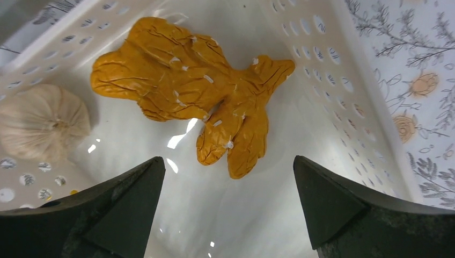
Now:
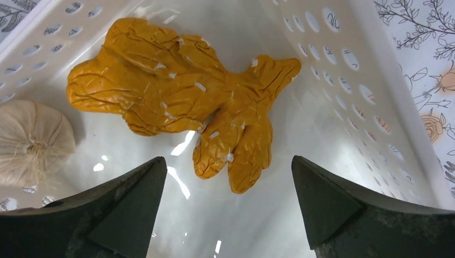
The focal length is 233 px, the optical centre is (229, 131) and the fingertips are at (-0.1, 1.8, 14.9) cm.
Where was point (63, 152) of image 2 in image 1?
[81, 133]
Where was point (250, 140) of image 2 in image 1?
[248, 129]
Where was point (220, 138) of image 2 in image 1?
[223, 126]
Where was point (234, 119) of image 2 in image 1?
[236, 109]
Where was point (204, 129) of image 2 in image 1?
[209, 118]
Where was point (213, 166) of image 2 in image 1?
[214, 153]
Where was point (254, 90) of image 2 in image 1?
[254, 84]
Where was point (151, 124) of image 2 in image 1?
[163, 110]
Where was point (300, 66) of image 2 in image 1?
[294, 66]
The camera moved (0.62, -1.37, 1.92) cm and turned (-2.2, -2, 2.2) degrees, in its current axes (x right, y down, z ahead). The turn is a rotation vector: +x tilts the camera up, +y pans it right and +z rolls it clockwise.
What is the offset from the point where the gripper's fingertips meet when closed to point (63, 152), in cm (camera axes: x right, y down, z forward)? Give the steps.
Same point in image 1: (81, 133)
Lens distortion: small
Without the rotation = (81, 133) rotated by (2.2, 2, -2.2) degrees = (92, 130)
Shift in x = 92 - 63 = 29 px
Pixels from centre = 92 - 229 = -137 px
Depth = (focal length · move right - pixels from centre · move ahead) / shift = (233 · 0.62 - (-137) · 1.92) / 29 = (144.46 - (-263.04)) / 29 = 407.5 / 29 = 14.1 cm
Right of the camera ≈ -10.3 cm
Down from the camera ≈ 1.3 cm
Offset = (right, down, depth) - fingertips = (-10.3, 1.3, 14.1) - (-0.1, 1.8, 14.9) = (-10.2, -0.5, -0.8) cm
Would the fingertips close on that exact spot? no
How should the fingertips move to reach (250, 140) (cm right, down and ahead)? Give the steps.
Same point in image 1: (248, 129)
Lens distortion: small
Without the rotation = (248, 129) rotated by (2.2, 2, -2.2) degrees = (256, 119)
Shift in y = 119 - 140 = -21 px
Pixels from centre = 119 - 131 = -12 px
Depth = (focal length · move down - pixels from centre · move ahead) / shift = (233 · (-1.37) - (-12) · 1.92) / (-21) = (-319.21 - (-23.04)) / (-21) = -296.17 / (-21) = 14.1 cm
Right of the camera = (x - centre x) · depth / focal length = (250 - 229) · 14.1 / 233 = 1.3 cm
Down from the camera = (y - centre y) · depth / focal length = (140 - 131) · 14.1 / 233 = 0.5 cm
Offset = (right, down, depth) - fingertips = (1.3, 0.5, 14.1) - (-0.1, 1.8, 14.9) = (1.4, -1.3, -0.8) cm
Would the fingertips close on that exact spot? maybe
